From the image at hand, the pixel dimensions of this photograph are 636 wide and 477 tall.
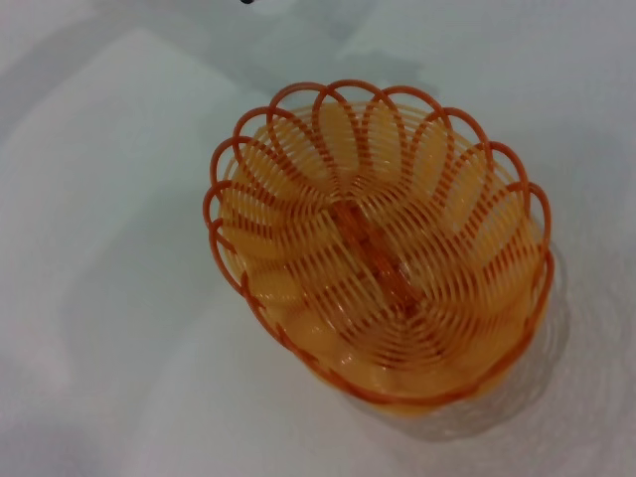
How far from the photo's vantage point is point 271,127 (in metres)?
0.313

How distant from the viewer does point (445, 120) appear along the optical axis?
0.293 meters

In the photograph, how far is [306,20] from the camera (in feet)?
1.530

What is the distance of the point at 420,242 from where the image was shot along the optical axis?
0.983 feet

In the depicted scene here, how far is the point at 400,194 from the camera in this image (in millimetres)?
313

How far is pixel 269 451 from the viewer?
268 millimetres

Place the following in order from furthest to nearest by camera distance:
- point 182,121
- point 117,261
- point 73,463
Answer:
point 182,121, point 117,261, point 73,463

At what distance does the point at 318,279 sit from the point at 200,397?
80 mm

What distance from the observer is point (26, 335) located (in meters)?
0.326

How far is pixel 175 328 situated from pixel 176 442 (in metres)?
0.061

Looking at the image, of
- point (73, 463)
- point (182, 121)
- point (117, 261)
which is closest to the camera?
point (73, 463)

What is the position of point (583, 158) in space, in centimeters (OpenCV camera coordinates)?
(14.7, -4.7, 34.5)

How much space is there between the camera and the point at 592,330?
28.2 centimetres

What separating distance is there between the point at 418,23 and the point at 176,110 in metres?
0.187

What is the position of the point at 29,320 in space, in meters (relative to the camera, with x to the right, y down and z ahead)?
(-0.161, 0.044, 0.332)

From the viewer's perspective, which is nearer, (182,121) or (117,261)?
(117,261)

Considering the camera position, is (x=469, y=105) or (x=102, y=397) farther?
(x=469, y=105)

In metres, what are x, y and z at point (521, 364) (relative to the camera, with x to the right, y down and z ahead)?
(0.090, 0.057, 0.276)

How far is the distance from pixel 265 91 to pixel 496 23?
0.171 meters

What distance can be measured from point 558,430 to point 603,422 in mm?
19

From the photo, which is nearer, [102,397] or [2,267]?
[102,397]

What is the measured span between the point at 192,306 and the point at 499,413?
0.534 feet

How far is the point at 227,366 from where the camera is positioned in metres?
0.297
